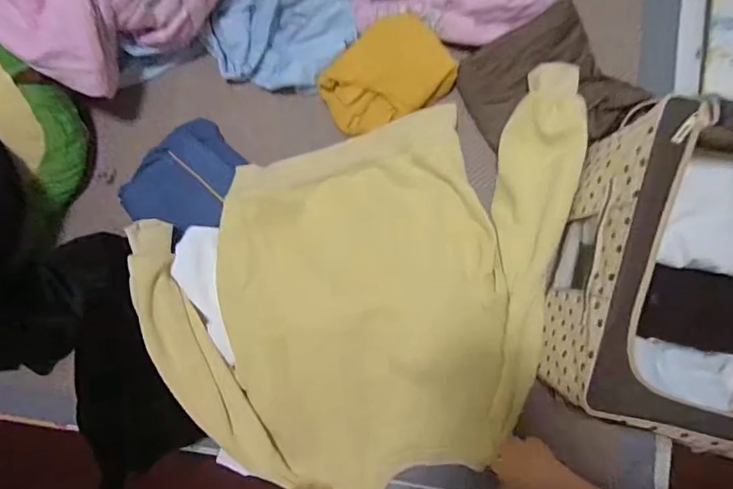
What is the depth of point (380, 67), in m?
0.787
